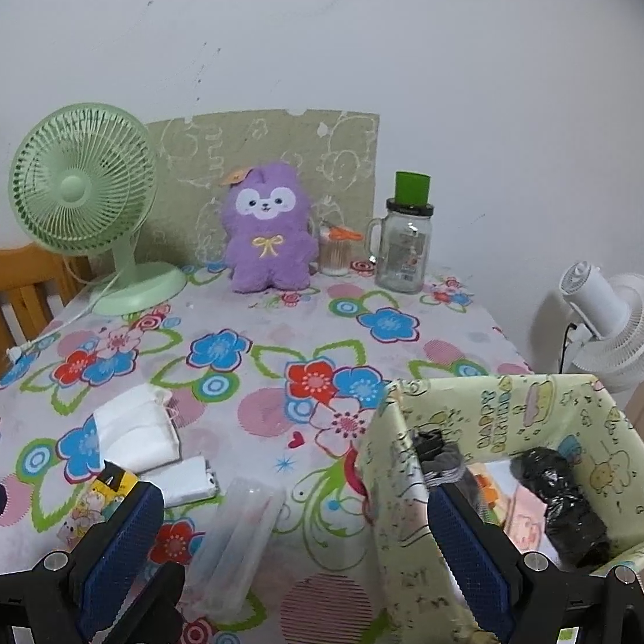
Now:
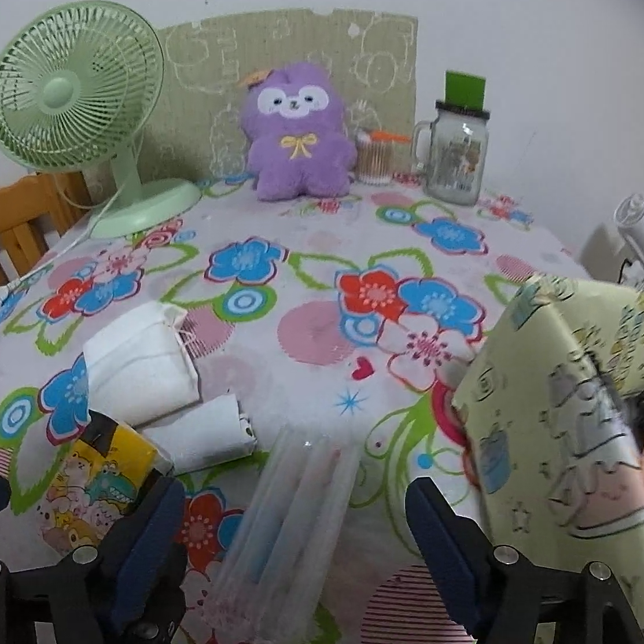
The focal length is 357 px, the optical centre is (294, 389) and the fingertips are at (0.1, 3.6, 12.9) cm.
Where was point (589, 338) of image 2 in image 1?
[451, 417]
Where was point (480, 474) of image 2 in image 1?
[372, 514]
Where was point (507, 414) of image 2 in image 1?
[378, 472]
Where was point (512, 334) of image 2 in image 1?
[378, 420]
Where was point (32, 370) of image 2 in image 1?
[48, 425]
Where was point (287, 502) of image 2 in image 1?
[232, 528]
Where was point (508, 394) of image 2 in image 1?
[378, 459]
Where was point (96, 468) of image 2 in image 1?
[109, 499]
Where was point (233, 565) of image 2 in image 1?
[195, 567]
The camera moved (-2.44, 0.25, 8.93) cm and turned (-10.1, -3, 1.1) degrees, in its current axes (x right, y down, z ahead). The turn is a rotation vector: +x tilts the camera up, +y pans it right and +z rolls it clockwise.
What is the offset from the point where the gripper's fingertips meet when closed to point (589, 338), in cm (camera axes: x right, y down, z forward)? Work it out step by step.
Same point in image 1: (451, 417)
Lens distortion: too large to triangulate
Depth by eye ≈ 12.5 cm
Right of the camera ≈ 14.0 cm
Down from the camera ≈ -2.4 cm
From the fingertips = (right, down, depth) - fingertips = (14.0, -2.4, 12.5) - (0.1, 3.6, 12.9) = (13.9, -6.0, -0.4) cm
Between the fingers? no
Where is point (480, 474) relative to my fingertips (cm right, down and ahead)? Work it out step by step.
Same point in image 1: (372, 514)
Lens distortion: too large to triangulate
Depth by eye ≈ 15.6 cm
Right of the camera ≈ 9.2 cm
Down from the camera ≈ 4.2 cm
From the fingertips = (right, down, depth) - fingertips = (9.2, 4.2, 15.6) - (0.1, 3.6, 12.9) = (9.1, 0.6, 2.7) cm
Between the fingers? no
